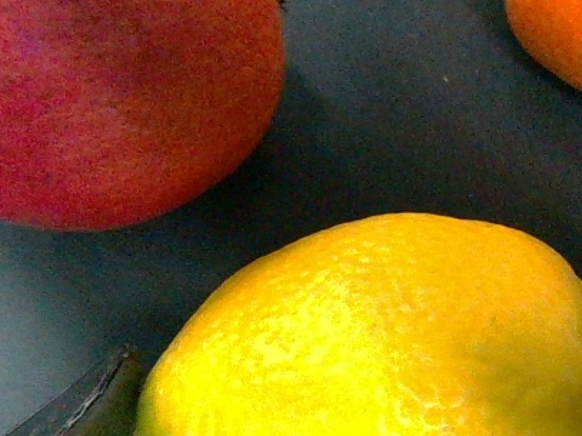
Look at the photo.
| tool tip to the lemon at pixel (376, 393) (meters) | 0.022 |
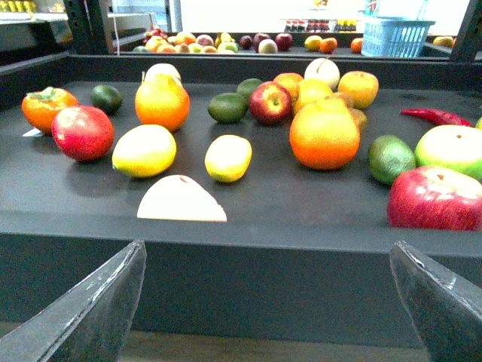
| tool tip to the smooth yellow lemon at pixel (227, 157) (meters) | 0.289 |
